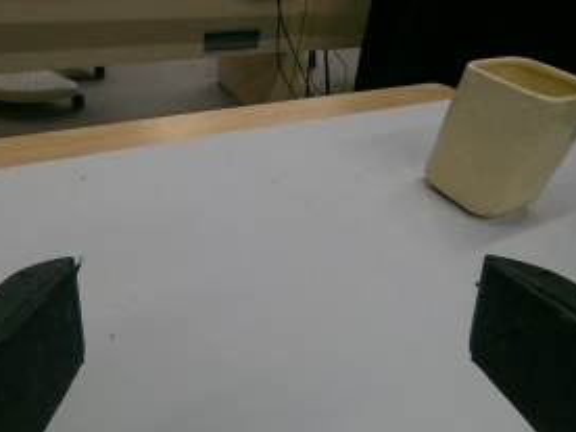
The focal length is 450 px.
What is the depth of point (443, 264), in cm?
33.6
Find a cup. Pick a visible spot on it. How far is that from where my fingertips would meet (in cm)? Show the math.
Where the fingertips would meet: at (268, 280), depth ≈ 11.4 cm
Cup: at (522, 107), depth ≈ 32.6 cm
Forward = object depth − fingertip depth = 32.6 − 11.4 = 21.2 cm
Right of the fingertips ≈ 20.3 cm
Down from the fingertips ≈ -11.1 cm
Straight-line distance = √(forward² + right² + down²) = √(21.2² + 20.3² + (-11.1)²) = 31.4 cm
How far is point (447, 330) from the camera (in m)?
0.285
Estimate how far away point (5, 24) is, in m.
1.194
